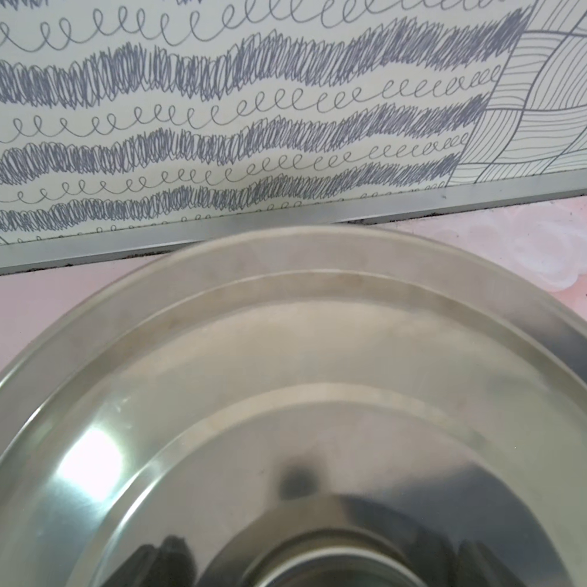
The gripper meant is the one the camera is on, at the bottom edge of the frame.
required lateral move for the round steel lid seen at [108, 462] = left
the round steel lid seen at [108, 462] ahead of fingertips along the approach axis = 1.4 inches
